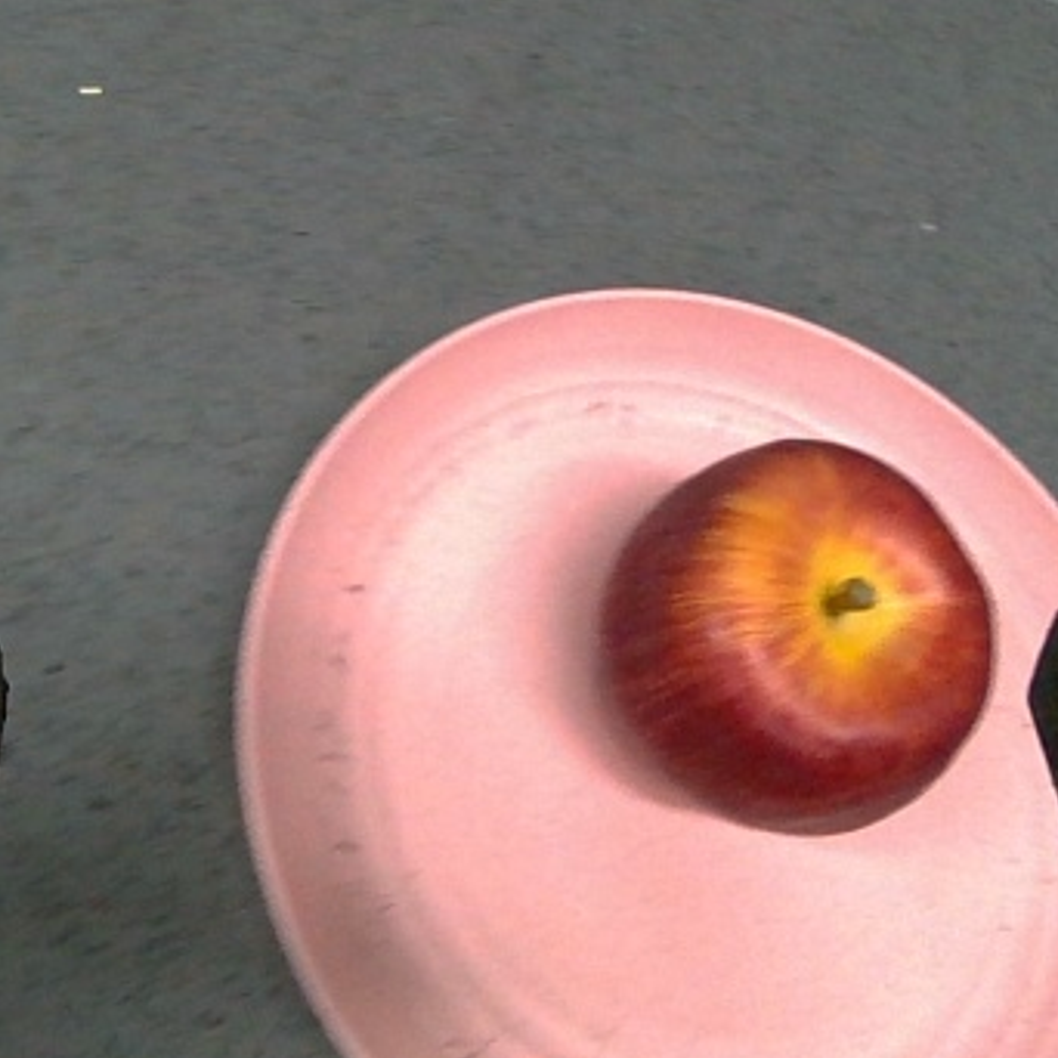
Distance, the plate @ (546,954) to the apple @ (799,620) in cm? 9.3
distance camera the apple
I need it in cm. 23.6
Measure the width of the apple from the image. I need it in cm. 7.6
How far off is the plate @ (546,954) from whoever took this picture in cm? 26.4
